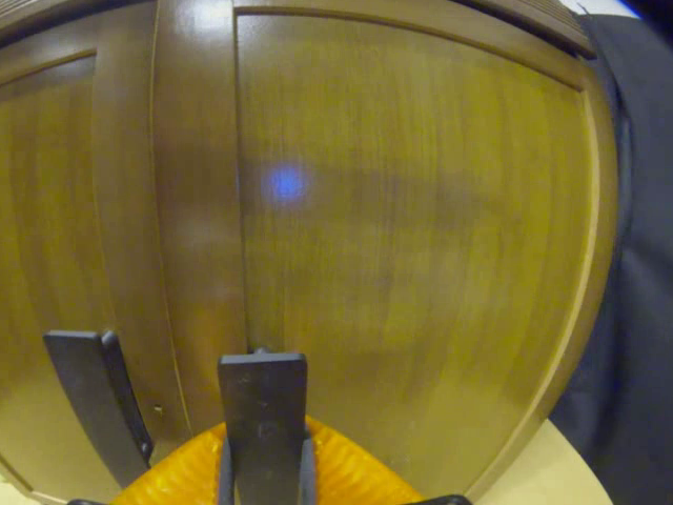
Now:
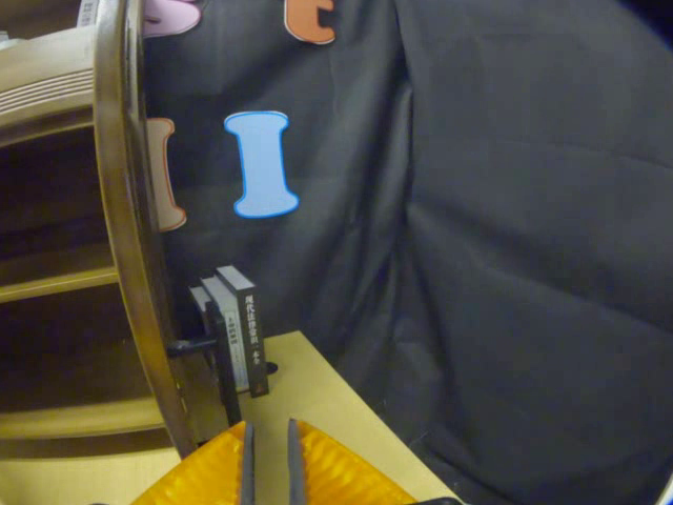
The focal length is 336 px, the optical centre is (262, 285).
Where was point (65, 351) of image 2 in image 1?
hidden
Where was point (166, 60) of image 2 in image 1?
hidden
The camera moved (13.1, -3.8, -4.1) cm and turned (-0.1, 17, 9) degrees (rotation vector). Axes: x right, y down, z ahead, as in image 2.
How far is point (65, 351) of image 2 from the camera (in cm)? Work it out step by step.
In image 1: hidden, so can't triangulate
Depth ≈ 71.3 cm
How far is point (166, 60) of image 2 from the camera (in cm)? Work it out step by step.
In image 1: hidden, so can't triangulate
Depth ≈ 64.0 cm
